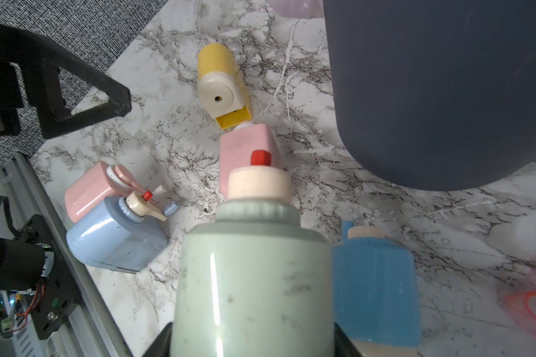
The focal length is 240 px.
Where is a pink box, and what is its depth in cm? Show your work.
Pixel: (250, 137)
Edge pixels: (219, 168), (274, 138)
Apparent size = sqrt((274 - 219)**2 + (168 - 138)**2) = 63 px
Real size ~ 5.9 cm
Distance = focal length * real size / apparent size = 240 * 5.9 / 63 = 22.5 cm
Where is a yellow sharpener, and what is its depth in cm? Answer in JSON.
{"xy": [221, 88], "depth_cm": 27.4}
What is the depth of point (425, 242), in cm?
22.0
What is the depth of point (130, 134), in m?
0.419
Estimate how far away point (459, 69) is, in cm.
11.3
